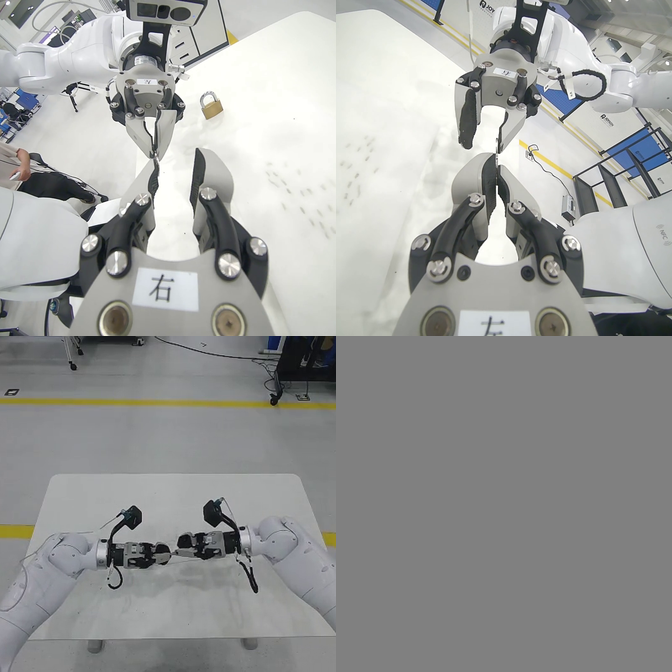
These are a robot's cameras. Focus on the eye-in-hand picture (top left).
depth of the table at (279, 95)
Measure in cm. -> 29.0
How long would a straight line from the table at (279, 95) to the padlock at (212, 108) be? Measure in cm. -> 13.1
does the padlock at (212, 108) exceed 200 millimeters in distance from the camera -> yes
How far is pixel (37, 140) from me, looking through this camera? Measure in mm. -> 3900
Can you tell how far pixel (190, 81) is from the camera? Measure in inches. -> 18.8
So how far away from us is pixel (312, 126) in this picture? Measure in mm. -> 234
